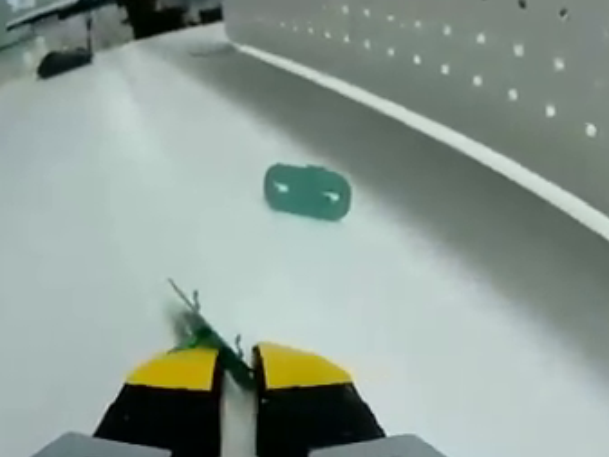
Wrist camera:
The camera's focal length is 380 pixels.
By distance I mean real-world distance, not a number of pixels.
The vector from the spot at pixel (x=168, y=324) to the spot at pixel (x=28, y=49) has a length of 542.0 cm.
The distance from the spot at pixel (x=483, y=179) to the spot at pixel (x=400, y=309) is 10.9 cm.
The depth of the spot at pixel (x=400, y=309) is 14.3 cm.
From the camera's viewpoint, the farther of the spot at pixel (x=483, y=179) and the spot at pixel (x=215, y=121) is the spot at pixel (x=215, y=121).
Between the spot at pixel (x=28, y=49) and the spot at pixel (x=20, y=354), the more distant from the lens is the spot at pixel (x=28, y=49).
Between the spot at pixel (x=215, y=121) and the spot at pixel (x=116, y=253), the distance is 15.0 cm.
The range offset of the spot at pixel (x=116, y=253) beyond the spot at pixel (x=168, y=324) is 2.9 cm.
